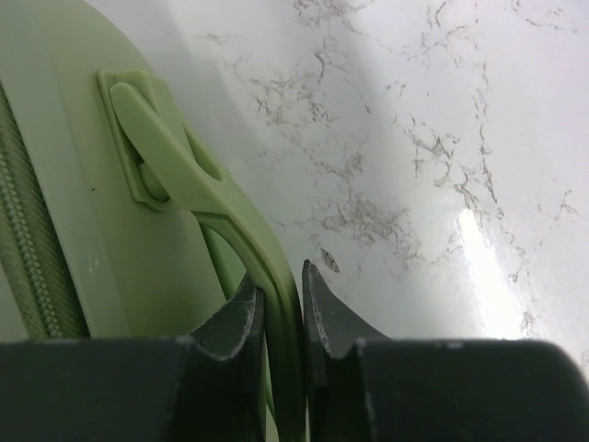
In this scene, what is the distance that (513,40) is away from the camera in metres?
0.143

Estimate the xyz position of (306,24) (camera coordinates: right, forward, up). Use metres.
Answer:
(0.006, 0.168, 0.093)

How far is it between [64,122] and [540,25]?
169 mm

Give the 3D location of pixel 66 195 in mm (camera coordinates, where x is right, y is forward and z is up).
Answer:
(-51, 80, 6)

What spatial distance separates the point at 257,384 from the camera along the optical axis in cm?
7.6

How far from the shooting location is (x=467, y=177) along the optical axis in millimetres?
157

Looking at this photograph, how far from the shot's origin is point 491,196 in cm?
15.5

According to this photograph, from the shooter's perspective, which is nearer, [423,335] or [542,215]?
[542,215]

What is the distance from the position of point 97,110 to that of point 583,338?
0.659 ft

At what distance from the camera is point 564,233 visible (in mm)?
148

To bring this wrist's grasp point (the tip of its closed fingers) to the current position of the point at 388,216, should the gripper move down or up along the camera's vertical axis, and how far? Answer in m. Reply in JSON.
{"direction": "up", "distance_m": 0.023}

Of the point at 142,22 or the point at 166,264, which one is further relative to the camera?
the point at 142,22

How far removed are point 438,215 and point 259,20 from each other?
127 mm

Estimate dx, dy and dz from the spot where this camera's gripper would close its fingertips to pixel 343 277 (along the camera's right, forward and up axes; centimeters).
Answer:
(2.8, 3.3, -0.7)

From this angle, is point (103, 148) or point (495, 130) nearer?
point (103, 148)

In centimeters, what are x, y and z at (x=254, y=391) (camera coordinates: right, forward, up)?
(-0.8, 7.0, -3.3)

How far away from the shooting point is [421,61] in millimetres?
155

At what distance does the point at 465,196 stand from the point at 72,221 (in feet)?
0.486

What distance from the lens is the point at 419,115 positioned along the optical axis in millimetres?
159

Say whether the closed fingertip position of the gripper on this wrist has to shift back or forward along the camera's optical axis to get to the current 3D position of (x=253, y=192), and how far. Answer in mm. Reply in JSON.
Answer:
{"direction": "forward", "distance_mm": 42}

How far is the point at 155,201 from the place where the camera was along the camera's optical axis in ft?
0.358

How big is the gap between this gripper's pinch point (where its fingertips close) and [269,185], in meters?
0.056

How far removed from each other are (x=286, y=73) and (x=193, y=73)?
0.173 feet

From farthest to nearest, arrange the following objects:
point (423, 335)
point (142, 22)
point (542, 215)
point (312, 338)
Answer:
point (142, 22), point (423, 335), point (542, 215), point (312, 338)

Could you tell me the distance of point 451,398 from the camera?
3.1 centimetres

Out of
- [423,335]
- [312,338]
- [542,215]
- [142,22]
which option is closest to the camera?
[312,338]

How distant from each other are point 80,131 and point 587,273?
18.9 cm
